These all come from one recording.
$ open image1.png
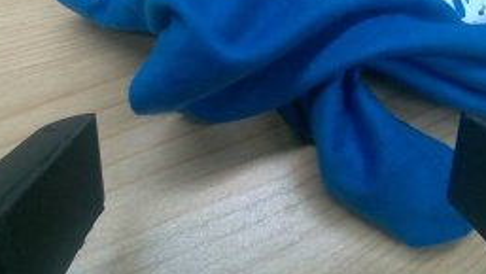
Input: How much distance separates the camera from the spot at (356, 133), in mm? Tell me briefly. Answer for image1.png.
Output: 124 mm or so.
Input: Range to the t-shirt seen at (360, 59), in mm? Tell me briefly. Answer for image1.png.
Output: Around 114 mm.
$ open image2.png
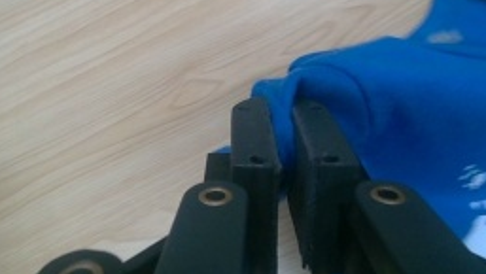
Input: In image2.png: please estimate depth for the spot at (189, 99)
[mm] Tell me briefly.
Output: The spot at (189, 99) sits about 225 mm away.
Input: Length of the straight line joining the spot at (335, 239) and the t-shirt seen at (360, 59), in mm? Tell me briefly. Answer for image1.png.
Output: It comes to 53 mm.
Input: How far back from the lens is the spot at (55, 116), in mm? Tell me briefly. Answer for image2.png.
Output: It's 231 mm away.
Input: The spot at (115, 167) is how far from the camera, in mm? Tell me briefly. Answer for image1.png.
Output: 128 mm or so.
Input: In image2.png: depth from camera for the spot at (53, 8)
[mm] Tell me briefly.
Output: It's about 269 mm away.
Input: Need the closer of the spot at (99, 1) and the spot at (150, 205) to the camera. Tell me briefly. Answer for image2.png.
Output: The spot at (150, 205) sits closer.
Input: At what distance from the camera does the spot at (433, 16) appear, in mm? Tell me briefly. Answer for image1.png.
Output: The depth is 124 mm.
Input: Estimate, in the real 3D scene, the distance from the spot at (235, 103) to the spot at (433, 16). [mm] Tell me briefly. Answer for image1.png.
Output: Roughly 66 mm in a straight line.
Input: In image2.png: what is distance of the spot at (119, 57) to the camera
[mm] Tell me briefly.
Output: It's about 244 mm away.
